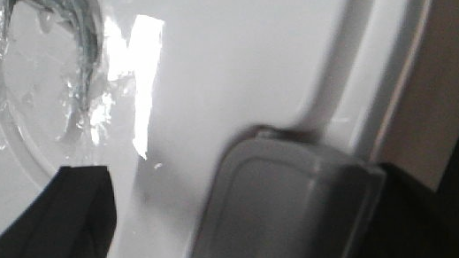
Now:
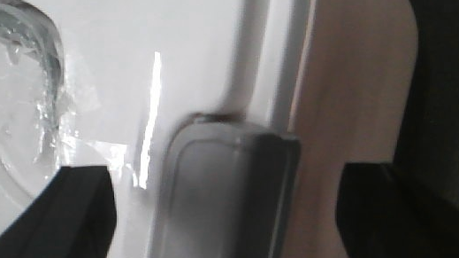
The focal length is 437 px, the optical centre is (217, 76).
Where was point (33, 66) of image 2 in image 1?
[66, 39]
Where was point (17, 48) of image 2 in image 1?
[48, 15]
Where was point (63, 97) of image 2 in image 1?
[99, 79]
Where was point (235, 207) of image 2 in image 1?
[302, 244]
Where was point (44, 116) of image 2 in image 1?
[75, 95]
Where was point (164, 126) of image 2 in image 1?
[219, 132]
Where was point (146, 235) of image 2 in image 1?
[182, 248]
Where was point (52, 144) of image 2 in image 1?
[79, 125]
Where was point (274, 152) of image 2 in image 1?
[356, 186]
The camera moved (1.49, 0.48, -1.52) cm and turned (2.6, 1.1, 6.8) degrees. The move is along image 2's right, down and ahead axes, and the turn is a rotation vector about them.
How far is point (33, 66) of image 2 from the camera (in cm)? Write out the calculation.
Match in image 1: (66, 39)
Lens distortion: small
With the camera's turn undone = (66, 39) rotated by (-2.6, -1.1, -6.8) degrees = (55, 77)
Disparity in x = 55 - 33 = 22 px
Pixels from centre = 55 - 217 = -162 px
Depth = (focal length × move right - pixels from centre × move ahead) / disparity = (437 × 1.49 - (-162) × (-1.52)) / 22 = (651.13 - 246.24) / 22 = 404.89 / 22 = 18.4 cm
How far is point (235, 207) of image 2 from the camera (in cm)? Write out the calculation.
Match in image 1: (302, 244)
Lens distortion: small
With the camera's turn undone = (302, 244) rotated by (-2.6, -1.1, -6.8) degrees = (316, 255)
Disparity in x = 316 - 235 = 81 px
Pixels from centre = 316 - 217 = 99 px
Depth = (focal length × move right - pixels from centre × move ahead) / disparity = (437 × 1.49 - 99 × (-1.52)) / 81 = (651.13 - (-150.48)) / 81 = 801.61 / 81 = 9.9 cm
